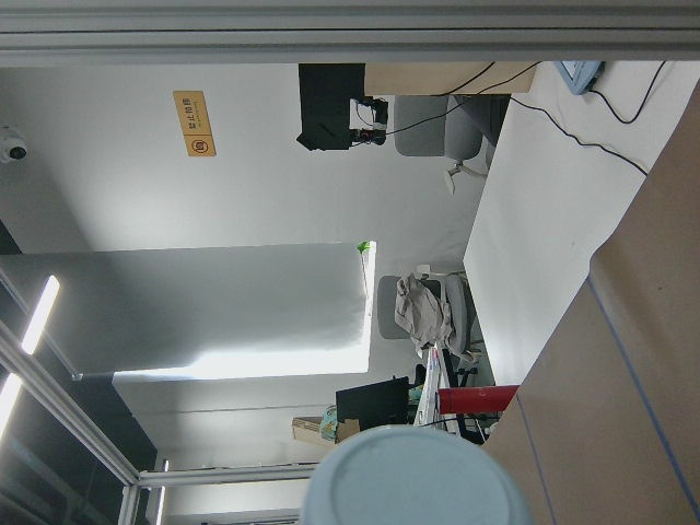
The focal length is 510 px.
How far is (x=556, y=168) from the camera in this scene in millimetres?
1089

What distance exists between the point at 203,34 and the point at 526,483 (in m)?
1.022

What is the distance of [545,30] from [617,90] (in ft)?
1.663

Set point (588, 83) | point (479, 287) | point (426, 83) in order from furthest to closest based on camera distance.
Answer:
1. point (479, 287)
2. point (426, 83)
3. point (588, 83)

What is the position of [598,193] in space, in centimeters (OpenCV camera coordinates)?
(45.4, -12.4, 92.7)

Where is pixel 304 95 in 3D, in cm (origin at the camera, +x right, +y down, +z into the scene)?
(-10.9, -38.4, 117.6)

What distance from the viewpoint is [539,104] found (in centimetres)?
115.7

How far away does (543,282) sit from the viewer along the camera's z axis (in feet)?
3.841

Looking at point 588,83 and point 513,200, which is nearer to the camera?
point 588,83

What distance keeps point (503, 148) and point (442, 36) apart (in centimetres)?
101.0

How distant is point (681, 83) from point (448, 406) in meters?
0.869

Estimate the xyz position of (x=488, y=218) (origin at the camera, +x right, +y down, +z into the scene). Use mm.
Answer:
(417, -130, 1538)

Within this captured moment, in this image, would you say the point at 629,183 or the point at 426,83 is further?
the point at 426,83

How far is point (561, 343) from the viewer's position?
2.853 ft

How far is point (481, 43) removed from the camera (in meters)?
0.446

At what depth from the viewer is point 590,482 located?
791mm

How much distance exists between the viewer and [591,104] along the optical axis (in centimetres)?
94.2

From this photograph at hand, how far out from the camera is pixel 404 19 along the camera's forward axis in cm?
42.6

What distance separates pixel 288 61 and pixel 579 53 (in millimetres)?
265

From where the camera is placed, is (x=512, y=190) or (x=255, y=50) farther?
(x=512, y=190)

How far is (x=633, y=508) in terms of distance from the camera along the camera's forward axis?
679 millimetres

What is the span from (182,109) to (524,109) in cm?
198.8

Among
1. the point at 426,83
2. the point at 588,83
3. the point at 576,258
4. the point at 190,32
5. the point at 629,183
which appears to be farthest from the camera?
the point at 426,83
